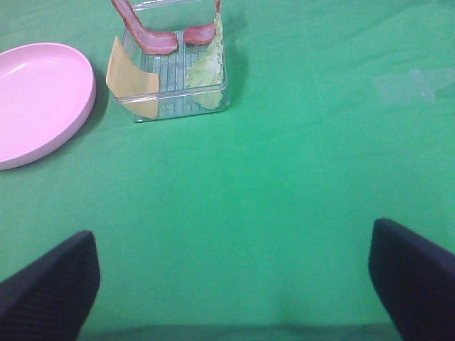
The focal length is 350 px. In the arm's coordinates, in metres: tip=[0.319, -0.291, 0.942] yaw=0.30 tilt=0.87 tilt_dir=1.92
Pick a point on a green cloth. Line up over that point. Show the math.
Green cloth: pixel (229, 217)
Spot straight below the gripper: (237, 314)
Error right in the picture ≈ -0.005 m
Error up in the picture ≈ 0.089 m
Picture right, in the arm's axes = (cos(yaw), sin(yaw)) = (cos(0.30), sin(0.30)) = (0.955, 0.296)
Picture up, in the arm's axes = (-sin(yaw), cos(yaw)) = (-0.296, 0.955)
Move = error right × picture right + error up × picture up = -0.005 × (0.955, 0.296) + 0.089 × (-0.296, 0.955) = (-0.031, 0.084) m
New position = tip + move = (0.319, -0.291) + (-0.031, 0.084) = (0.288, -0.207) m
Length of the move = √((-0.031)² + 0.084²) = 0.090 m
Lined up already (within 0.02 m)? 0.090 ≥ 0.02, so no
